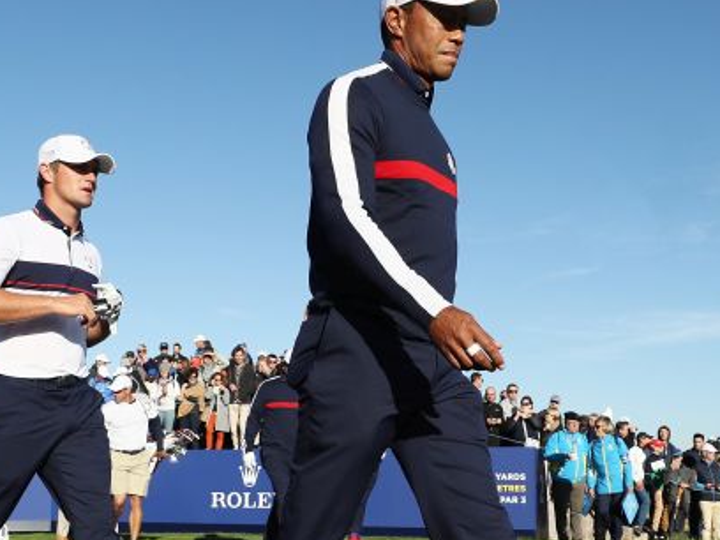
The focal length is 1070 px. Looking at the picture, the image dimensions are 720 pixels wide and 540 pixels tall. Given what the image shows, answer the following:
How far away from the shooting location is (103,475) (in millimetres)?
5011

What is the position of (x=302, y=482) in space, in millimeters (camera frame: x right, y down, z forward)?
(-177, 666, 3326)

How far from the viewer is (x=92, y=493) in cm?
491

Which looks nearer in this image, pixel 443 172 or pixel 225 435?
pixel 443 172

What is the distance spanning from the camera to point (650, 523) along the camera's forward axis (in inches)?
700

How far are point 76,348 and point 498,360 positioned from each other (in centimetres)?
273

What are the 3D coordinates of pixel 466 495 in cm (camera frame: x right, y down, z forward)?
(34, 70, 330)

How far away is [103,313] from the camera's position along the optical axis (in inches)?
190

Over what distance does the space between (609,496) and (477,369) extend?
14845 mm

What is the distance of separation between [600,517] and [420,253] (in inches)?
577

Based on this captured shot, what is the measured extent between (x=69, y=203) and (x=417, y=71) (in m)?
2.15

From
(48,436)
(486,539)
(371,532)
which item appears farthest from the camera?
(371,532)

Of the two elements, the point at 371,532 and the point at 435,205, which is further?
the point at 371,532

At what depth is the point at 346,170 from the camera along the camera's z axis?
3.30 meters

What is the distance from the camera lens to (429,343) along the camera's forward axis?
3325mm

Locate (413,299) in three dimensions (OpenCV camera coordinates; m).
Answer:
(0.16, 0.09, 3.08)

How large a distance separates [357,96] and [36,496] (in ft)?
48.1

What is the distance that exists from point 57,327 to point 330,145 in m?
2.12

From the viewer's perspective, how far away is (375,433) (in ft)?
10.7

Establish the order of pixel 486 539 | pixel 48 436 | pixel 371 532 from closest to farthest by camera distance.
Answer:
pixel 486 539
pixel 48 436
pixel 371 532

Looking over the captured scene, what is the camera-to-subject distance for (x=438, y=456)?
333 cm

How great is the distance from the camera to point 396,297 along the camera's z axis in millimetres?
3112

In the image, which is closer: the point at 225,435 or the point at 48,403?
the point at 48,403
